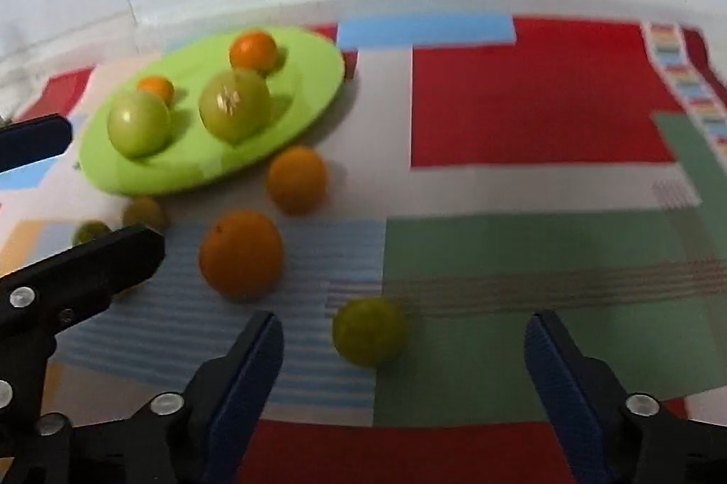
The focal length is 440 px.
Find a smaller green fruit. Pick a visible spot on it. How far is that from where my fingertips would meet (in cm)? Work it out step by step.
Where the fingertips would meet: pixel (407, 317), depth ≈ 12.9 cm
Smaller green fruit: pixel (371, 332), depth ≈ 16.3 cm
Ahead = object depth - fingertip depth = 16.3 - 12.9 = 3.4 cm
Right of the fingertips ≈ -1.4 cm
Down from the fingertips ≈ 1.5 cm
Distance = √(ahead² + right² + down²) = √(3.4² + (-1.4)² + 1.5²) = 4.0 cm
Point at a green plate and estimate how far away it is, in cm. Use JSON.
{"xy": [308, 81], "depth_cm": 31.3}
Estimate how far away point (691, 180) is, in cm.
23.8
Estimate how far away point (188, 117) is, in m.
0.310
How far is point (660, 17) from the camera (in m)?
0.361
